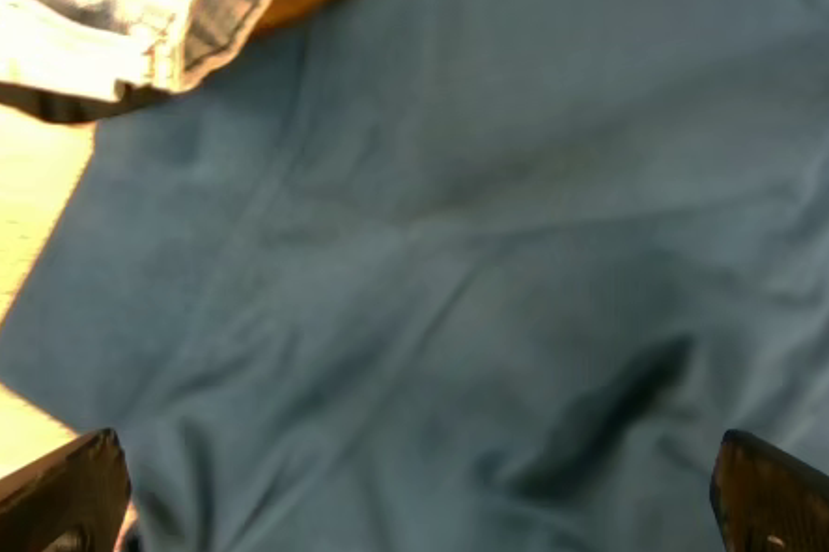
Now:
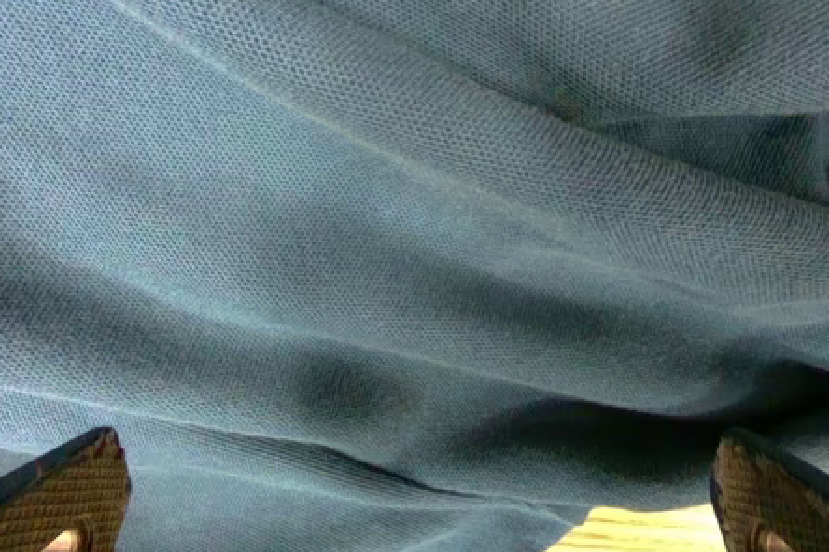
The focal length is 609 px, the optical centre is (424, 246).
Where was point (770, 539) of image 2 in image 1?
on the gripper
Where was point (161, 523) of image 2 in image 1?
out of view
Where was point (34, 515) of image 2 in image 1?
on the gripper
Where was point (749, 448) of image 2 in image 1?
on the gripper
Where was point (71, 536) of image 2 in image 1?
on the gripper
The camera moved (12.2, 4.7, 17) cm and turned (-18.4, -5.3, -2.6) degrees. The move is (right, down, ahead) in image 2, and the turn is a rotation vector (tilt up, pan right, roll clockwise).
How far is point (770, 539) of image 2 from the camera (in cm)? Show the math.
Same point in image 1: it moves with the camera, so can't triangulate
Depth ≈ 8.2 cm
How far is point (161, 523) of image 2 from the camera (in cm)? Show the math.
Same point in image 1: out of view, so can't triangulate
Depth ≈ 18.5 cm
